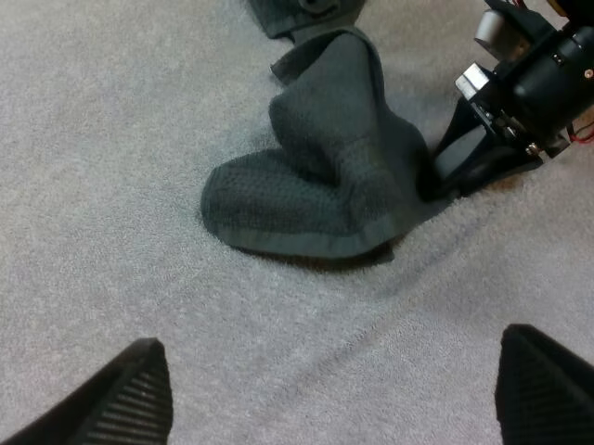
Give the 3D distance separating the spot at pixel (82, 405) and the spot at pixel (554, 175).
47.9cm
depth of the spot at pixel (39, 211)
42.9cm
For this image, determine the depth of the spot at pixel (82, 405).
7.5cm
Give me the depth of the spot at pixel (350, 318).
40.4cm
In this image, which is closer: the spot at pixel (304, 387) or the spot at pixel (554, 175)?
the spot at pixel (304, 387)
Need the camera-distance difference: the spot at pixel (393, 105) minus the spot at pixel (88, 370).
14.0cm
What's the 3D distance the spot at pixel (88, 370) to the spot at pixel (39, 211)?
13.4cm
